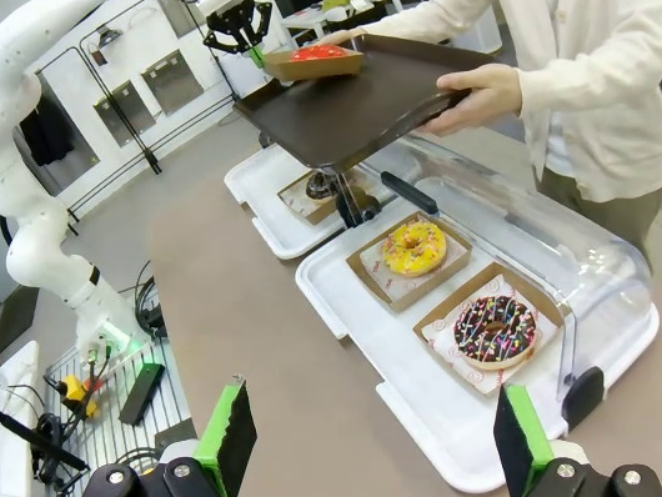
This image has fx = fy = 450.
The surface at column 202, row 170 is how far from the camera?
Around 340.1 cm.
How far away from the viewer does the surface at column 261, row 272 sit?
Around 78.8 cm.
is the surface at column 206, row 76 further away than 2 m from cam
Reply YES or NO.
YES.
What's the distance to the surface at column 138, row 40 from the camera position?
Approximately 350.2 cm.
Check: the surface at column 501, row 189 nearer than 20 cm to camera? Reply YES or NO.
NO.
